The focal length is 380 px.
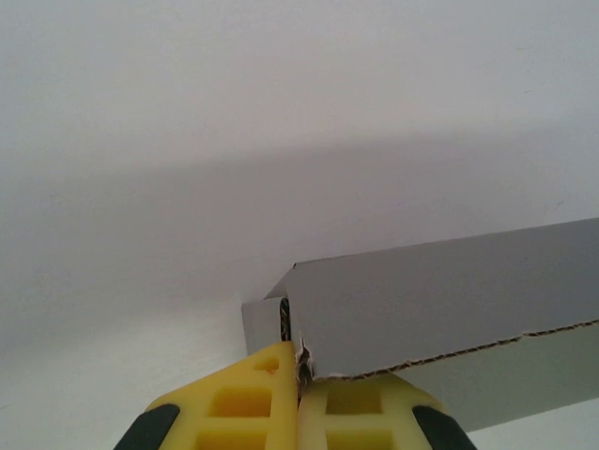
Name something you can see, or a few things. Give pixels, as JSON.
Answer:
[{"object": "long grey panel", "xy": [452, 296]}]

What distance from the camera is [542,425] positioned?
216mm

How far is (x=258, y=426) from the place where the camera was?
0.205ft

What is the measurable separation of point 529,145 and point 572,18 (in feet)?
0.38

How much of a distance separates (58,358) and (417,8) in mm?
287

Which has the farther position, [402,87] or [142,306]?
[402,87]

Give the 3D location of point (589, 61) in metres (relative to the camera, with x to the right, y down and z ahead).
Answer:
(0.211, -0.119, 0.276)

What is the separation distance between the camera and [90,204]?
18.2 cm

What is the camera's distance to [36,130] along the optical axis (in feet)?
0.60

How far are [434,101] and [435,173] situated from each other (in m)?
0.05

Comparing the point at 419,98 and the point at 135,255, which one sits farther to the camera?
the point at 419,98

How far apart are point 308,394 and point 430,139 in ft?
0.65

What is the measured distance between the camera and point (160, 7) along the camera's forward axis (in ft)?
0.68

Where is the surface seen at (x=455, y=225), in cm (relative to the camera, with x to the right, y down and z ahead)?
(9.2, 0.1, 22.6)

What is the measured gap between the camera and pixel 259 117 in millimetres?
210

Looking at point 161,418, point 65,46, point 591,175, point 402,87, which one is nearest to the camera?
point 161,418

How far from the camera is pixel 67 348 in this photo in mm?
169

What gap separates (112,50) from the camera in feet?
0.65
